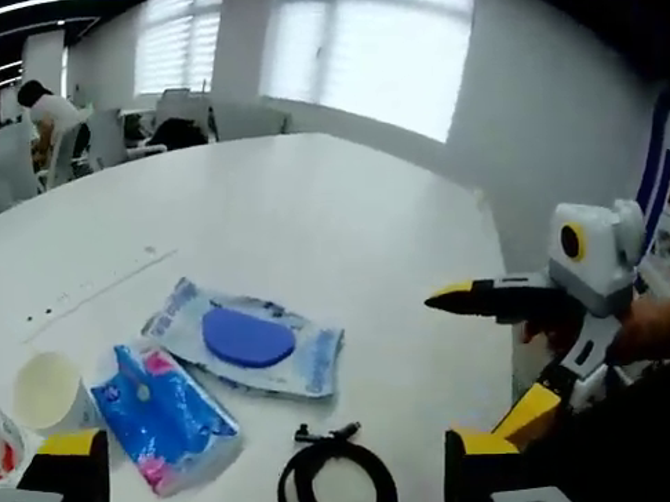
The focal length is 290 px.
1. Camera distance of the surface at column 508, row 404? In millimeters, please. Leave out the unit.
316
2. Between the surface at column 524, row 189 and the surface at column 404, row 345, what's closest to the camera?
surface at column 404, row 345
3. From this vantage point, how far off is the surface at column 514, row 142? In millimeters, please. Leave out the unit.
1718
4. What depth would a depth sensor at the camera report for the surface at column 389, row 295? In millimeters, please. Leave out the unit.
455
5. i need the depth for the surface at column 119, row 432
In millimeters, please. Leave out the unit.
164
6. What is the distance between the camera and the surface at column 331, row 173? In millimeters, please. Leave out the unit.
1000
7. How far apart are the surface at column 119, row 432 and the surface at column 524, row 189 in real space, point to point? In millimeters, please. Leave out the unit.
2348
